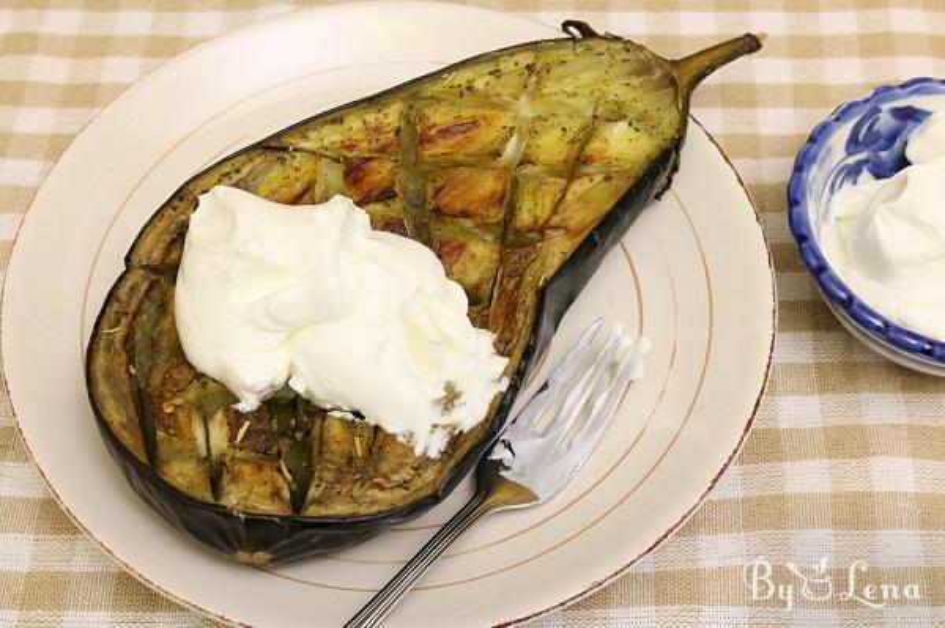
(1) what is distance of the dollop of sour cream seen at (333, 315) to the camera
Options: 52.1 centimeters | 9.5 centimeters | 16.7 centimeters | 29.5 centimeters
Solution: 52.1 centimeters
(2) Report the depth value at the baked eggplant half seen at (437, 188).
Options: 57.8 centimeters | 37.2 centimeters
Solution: 57.8 centimeters
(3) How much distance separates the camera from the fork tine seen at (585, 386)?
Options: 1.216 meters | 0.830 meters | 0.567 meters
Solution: 0.567 meters
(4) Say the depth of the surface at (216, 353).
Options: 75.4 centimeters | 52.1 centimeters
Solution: 52.1 centimeters
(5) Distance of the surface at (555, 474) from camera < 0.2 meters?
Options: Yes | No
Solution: No
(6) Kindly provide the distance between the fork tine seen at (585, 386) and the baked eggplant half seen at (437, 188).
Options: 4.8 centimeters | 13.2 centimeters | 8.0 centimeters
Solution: 8.0 centimeters
